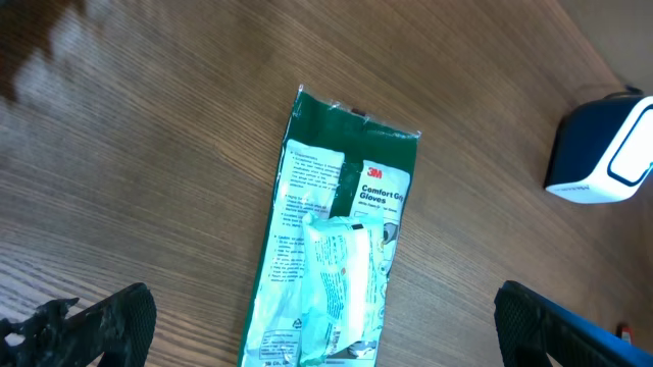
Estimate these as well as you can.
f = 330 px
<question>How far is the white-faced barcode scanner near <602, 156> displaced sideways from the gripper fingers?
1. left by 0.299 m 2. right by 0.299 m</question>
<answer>2.</answer>
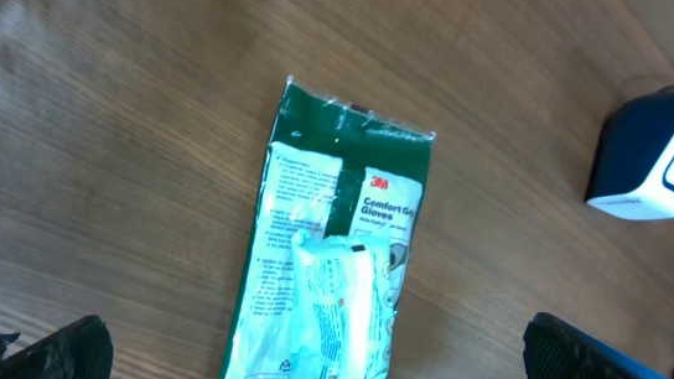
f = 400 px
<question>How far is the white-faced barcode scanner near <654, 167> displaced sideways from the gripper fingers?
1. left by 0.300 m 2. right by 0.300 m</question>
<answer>2.</answer>
